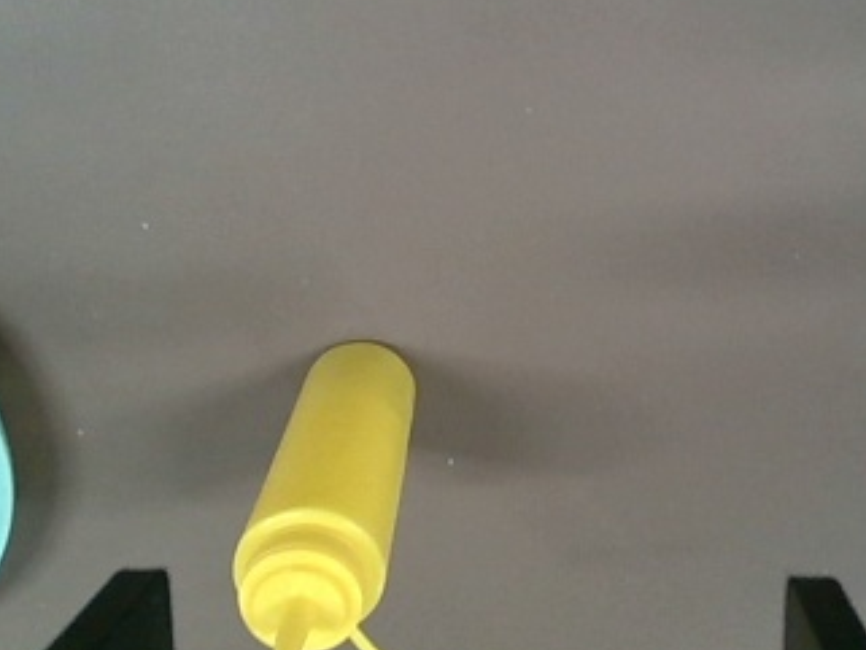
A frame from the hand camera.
Straight-line range from the fingertips to the yellow squeeze bottle: one hundred seventy-five millimetres.
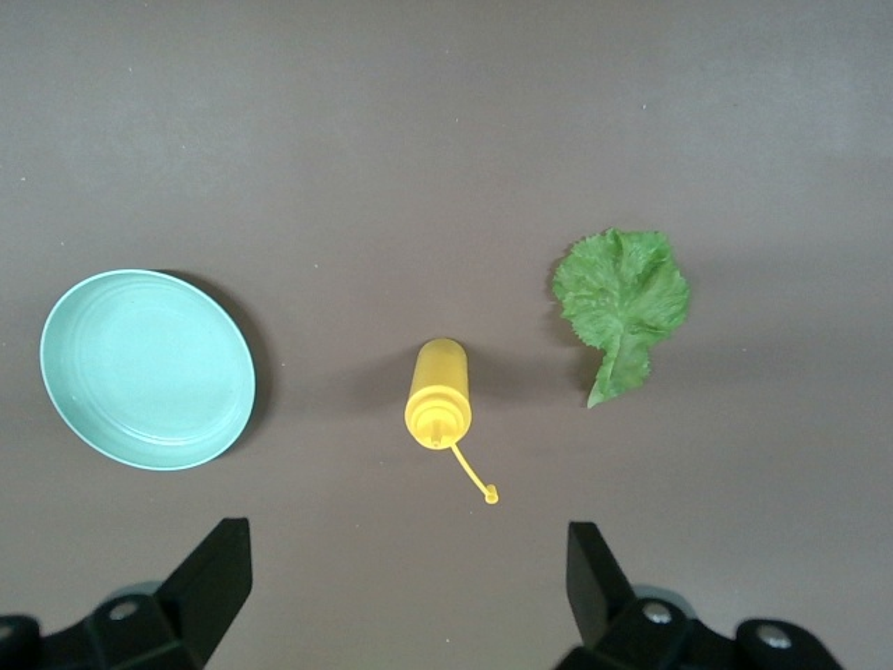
Straight-line range from the fingertips to the leaf: three hundred seventy-six millimetres.
